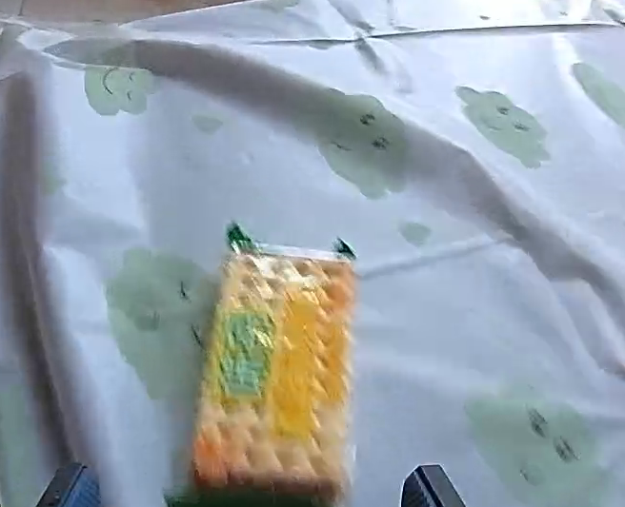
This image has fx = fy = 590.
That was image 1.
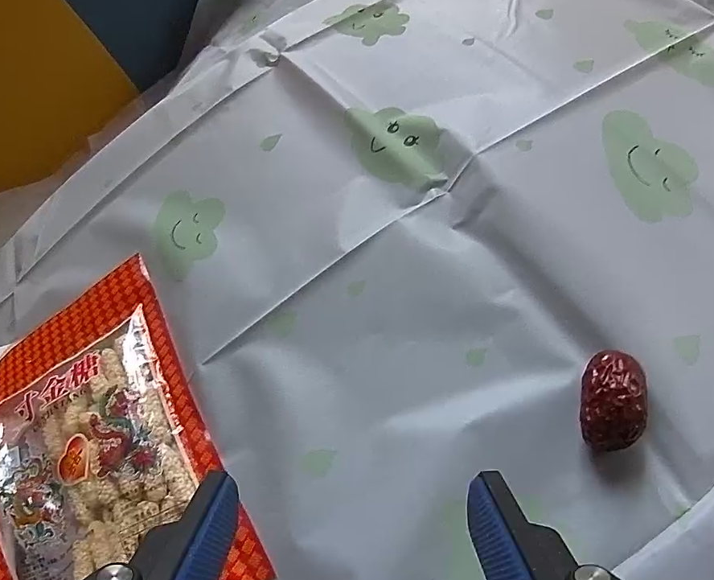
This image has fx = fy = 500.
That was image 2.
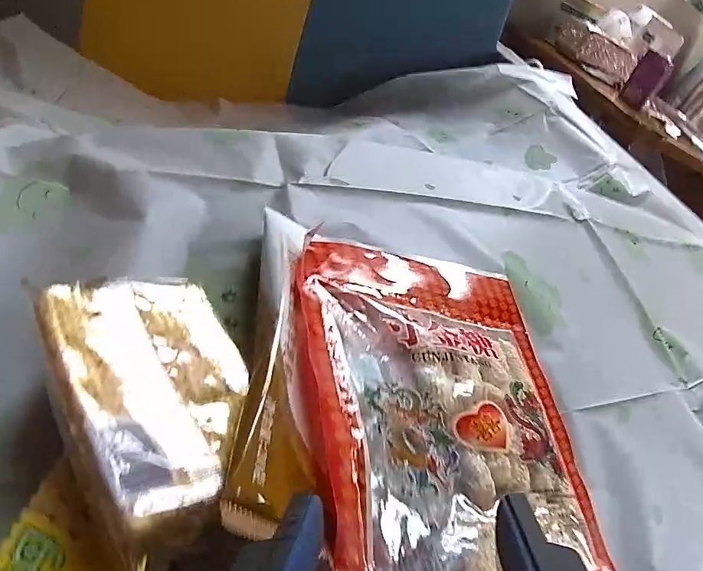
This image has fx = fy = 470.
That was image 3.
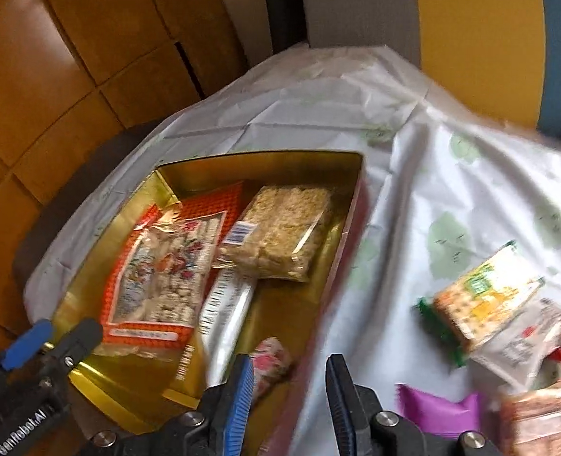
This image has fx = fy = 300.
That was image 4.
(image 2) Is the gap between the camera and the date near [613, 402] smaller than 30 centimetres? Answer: yep
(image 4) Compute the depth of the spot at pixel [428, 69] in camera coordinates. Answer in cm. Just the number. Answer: 70
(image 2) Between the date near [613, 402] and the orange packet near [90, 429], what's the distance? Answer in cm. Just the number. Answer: 21
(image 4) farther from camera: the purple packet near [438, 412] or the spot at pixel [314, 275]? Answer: spot at pixel [314, 275]
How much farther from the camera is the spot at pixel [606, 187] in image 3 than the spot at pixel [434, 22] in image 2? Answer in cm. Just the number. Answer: 27
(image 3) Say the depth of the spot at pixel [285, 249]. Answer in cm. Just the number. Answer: 21
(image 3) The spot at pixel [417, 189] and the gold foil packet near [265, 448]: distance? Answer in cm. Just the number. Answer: 22
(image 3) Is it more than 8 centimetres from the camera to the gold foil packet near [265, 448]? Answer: yep
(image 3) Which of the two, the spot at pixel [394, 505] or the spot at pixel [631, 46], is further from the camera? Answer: spot at pixel [631, 46]
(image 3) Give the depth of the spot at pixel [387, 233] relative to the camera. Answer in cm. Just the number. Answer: 27
